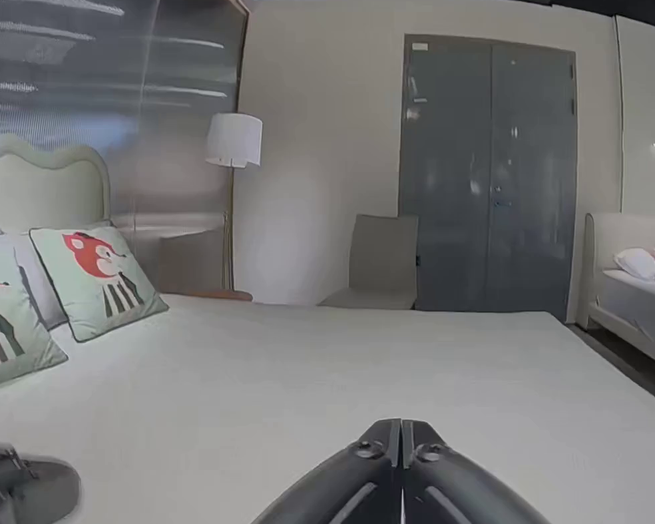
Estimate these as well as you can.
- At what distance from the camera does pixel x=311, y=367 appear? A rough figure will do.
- That's 0.9m.
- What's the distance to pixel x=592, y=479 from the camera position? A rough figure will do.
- I'd say 0.4m.
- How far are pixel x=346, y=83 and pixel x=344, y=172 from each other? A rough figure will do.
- They're about 0.7m apart.
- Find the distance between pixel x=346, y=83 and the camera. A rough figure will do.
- Around 2.8m.
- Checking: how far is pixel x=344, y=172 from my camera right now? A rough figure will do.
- It's about 2.9m away.
